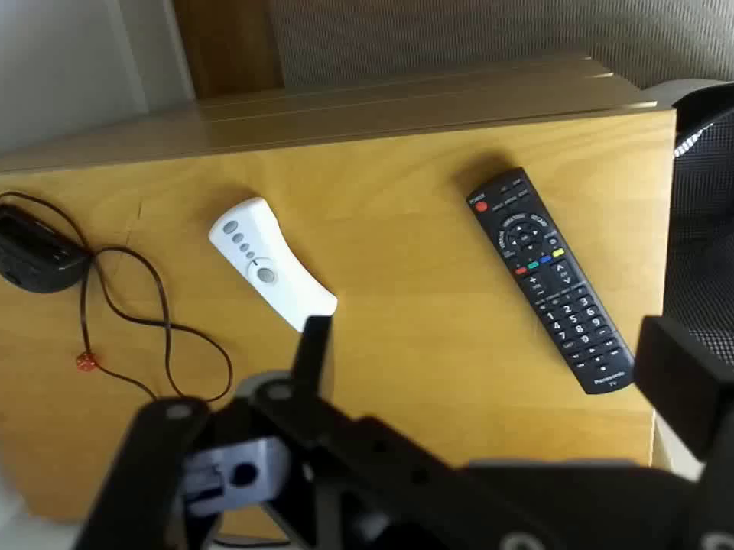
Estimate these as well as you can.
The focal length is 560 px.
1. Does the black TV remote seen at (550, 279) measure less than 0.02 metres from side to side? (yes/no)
no
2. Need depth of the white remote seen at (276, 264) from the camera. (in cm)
49.3 centimetres
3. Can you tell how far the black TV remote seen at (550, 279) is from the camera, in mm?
455 millimetres
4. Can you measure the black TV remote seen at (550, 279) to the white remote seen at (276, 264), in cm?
23.3 centimetres
